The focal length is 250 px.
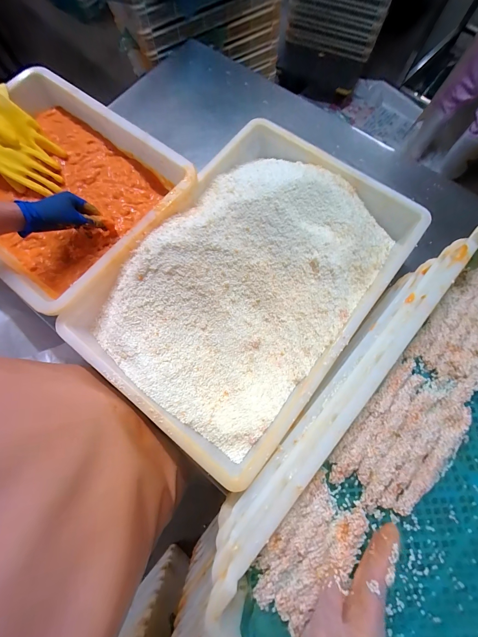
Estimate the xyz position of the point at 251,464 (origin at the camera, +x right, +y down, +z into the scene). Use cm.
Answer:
(1.9, 21.4, 36.6)

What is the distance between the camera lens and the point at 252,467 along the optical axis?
362mm

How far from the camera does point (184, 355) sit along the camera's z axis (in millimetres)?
457

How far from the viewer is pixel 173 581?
38.12 inches

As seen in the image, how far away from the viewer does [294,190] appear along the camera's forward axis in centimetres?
46.3

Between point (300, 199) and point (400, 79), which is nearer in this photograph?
point (300, 199)

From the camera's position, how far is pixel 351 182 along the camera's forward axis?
507mm

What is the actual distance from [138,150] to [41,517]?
63.7cm

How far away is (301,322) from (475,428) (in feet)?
0.887

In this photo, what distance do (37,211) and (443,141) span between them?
2108mm

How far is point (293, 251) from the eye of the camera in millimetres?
478

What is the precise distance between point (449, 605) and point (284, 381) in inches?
11.94

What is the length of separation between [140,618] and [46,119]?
4.793ft

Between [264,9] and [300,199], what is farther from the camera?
[264,9]

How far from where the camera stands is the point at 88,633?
189 millimetres

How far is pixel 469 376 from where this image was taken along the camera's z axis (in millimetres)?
314

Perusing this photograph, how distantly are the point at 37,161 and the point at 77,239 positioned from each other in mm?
200

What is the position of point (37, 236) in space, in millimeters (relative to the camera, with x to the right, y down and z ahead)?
(-419, -170, 519)

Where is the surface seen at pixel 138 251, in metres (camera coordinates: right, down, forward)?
(-0.179, -0.120, 0.446)

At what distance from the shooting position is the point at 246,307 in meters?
0.494

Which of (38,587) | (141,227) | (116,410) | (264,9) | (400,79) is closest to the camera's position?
(38,587)

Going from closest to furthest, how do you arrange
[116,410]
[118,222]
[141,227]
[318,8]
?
[116,410]
[141,227]
[118,222]
[318,8]

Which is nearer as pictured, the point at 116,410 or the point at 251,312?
the point at 116,410
